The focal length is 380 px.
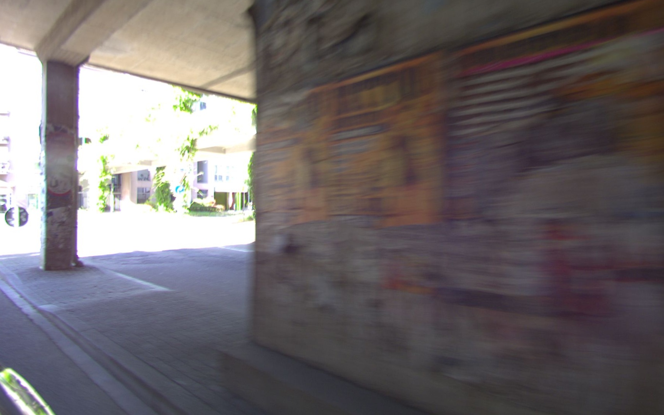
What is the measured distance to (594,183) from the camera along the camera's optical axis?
1.53 metres

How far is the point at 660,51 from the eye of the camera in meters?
1.39

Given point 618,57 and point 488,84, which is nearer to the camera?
point 618,57

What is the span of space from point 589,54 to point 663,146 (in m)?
0.42

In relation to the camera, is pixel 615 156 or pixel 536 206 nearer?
pixel 615 156

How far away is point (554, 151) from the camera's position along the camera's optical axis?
161 cm

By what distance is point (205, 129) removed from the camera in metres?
20.4

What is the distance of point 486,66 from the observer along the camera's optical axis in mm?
1789

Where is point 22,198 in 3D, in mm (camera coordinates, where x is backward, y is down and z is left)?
(-36052, -831, 29584)

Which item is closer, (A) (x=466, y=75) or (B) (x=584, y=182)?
(B) (x=584, y=182)

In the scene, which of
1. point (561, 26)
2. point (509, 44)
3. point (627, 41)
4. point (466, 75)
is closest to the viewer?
point (627, 41)

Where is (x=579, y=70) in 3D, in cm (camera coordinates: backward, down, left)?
(-156, -54, -100)

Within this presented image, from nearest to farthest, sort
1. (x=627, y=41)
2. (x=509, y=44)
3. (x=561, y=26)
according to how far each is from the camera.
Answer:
(x=627, y=41) → (x=561, y=26) → (x=509, y=44)

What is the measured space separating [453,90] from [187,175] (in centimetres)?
2258

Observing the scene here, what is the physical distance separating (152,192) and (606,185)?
1855 inches

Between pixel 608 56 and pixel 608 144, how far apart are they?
13.1 inches

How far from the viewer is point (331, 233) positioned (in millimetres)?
14103

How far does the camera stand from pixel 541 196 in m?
1.66

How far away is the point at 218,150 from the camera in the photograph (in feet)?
87.1

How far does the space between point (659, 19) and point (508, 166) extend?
2.33 feet

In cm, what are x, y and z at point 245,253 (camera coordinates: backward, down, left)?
(-1191, 138, 270)

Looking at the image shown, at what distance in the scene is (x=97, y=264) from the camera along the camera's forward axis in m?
9.55

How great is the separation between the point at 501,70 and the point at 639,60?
49 centimetres
